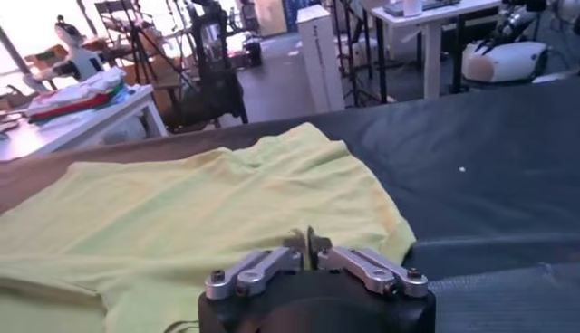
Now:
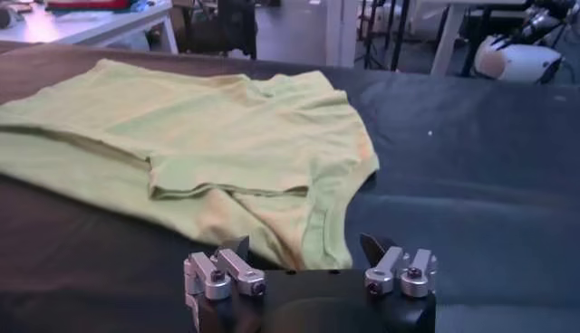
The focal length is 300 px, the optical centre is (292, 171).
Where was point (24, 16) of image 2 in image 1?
[9, 134]
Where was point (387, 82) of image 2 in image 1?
[387, 118]
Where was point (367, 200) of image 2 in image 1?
hidden
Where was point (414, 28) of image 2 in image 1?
[393, 54]
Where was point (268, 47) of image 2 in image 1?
[257, 105]
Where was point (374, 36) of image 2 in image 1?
[357, 70]
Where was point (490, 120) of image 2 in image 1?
[530, 136]
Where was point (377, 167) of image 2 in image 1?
[412, 240]
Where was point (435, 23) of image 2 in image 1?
[413, 45]
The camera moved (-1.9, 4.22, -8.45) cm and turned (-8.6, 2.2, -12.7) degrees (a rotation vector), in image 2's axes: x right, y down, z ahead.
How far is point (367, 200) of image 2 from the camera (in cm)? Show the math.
Match in image 1: hidden, so can't triangulate
Estimated depth ≈ 31.4 cm
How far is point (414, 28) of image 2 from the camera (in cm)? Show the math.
Match in image 1: (393, 54)
Lens distortion: small
Corrected for the turn = (393, 54) rotated by (8.6, -2.2, 12.7) degrees = (416, 27)
Parallax in x = 416 - 414 = 2 px, too small to triangulate
Estimated depth ≈ 319.3 cm
